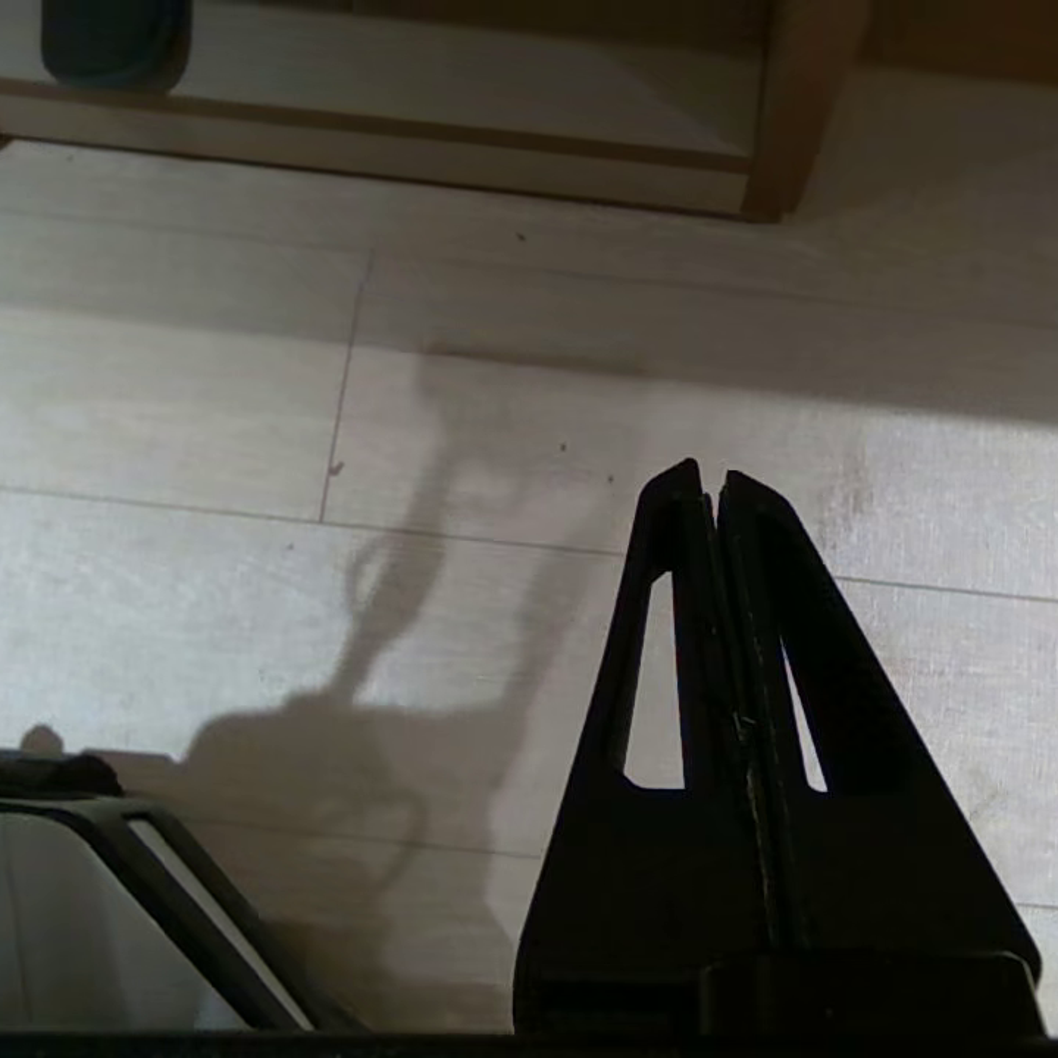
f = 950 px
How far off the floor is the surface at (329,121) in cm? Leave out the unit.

6.4

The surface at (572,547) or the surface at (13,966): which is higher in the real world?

surface at (13,966)

